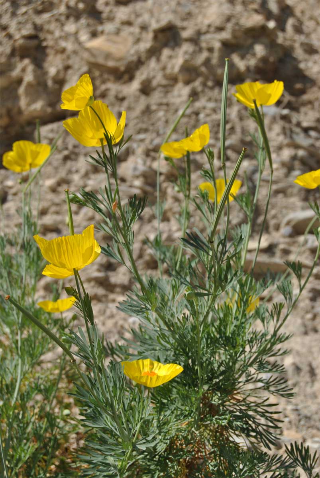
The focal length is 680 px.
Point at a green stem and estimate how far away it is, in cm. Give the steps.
Pixel: (222, 140)
Endpoints: (222, 253), (226, 58)
Apparent span = √((226 − 222)² + (253 − 58)²) = 195 px
True span ≈ 14.0 cm
Depth = focal length × true span ÷ apparent span = 680 × 14.0 ÷ 195 = 48.8 cm
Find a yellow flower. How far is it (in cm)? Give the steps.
Pixel: (68, 253)
Endpoints: (47, 260), (97, 243)
Apparent span = √((97 − 47)² + (260 − 243)²) = 53 px
True span ≈ 3.6 cm
Depth = focal length × true span ÷ apparent span = 680 × 3.6 ÷ 53 = 46.2 cm
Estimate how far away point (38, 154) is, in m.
0.696
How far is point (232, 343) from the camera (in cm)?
57.2
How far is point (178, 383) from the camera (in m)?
0.569
